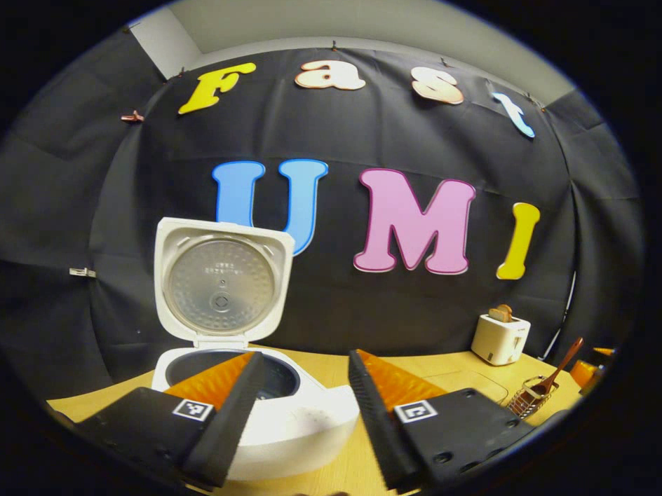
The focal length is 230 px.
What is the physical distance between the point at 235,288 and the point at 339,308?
34.3 centimetres

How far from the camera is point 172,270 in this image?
0.281 meters

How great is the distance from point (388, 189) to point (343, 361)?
58.4cm

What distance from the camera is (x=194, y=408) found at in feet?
0.171

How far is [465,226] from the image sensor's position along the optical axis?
0.561m

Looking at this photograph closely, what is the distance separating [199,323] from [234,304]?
0.075 meters

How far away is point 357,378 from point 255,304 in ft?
0.992

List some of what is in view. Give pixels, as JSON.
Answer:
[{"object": "rice cooker", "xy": [266, 415]}]

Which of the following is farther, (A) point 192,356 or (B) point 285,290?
(B) point 285,290

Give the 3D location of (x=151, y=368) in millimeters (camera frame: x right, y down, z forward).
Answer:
(-625, 489, 493)

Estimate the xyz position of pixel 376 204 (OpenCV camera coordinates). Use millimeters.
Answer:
(120, -126, 562)

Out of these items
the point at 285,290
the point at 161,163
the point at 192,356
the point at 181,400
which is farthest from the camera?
the point at 161,163

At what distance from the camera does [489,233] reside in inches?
22.21

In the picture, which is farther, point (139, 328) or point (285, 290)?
point (139, 328)

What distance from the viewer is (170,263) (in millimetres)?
279

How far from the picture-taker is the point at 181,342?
0.598 m

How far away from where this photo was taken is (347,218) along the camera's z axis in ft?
1.868

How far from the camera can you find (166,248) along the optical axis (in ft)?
0.893
